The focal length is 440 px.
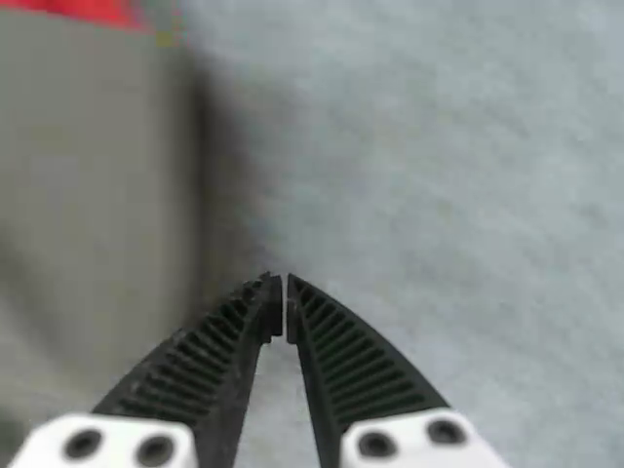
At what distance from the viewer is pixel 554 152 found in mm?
179

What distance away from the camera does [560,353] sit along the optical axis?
0.204m

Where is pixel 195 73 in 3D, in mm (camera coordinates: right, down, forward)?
(-41, -57, 164)

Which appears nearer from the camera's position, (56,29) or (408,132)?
(56,29)

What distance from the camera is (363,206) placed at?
181 millimetres

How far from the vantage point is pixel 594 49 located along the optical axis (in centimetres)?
16.9

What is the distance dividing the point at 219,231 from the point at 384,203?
0.224ft

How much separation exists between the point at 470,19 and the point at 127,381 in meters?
0.163

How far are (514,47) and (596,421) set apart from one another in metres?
0.181

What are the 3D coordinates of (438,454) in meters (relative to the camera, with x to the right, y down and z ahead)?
(0.021, 0.037, 0.072)

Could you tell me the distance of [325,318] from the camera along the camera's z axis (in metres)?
0.118

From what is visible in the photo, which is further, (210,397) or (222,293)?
(222,293)

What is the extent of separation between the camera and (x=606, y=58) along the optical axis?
0.170 metres

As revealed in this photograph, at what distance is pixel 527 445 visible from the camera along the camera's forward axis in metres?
0.217

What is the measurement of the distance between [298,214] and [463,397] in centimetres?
11.7

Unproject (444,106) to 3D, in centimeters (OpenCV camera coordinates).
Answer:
(5.3, -4.7, 17.2)

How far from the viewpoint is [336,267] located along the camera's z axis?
187mm

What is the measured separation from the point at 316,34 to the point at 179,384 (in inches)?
5.11

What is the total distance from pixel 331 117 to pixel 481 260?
8.8 centimetres

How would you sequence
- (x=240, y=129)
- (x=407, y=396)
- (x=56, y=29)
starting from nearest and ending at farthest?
(x=407, y=396)
(x=56, y=29)
(x=240, y=129)

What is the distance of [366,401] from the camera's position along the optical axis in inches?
3.42

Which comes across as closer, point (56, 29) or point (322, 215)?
point (56, 29)

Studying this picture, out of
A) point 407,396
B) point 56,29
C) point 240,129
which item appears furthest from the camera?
point 240,129
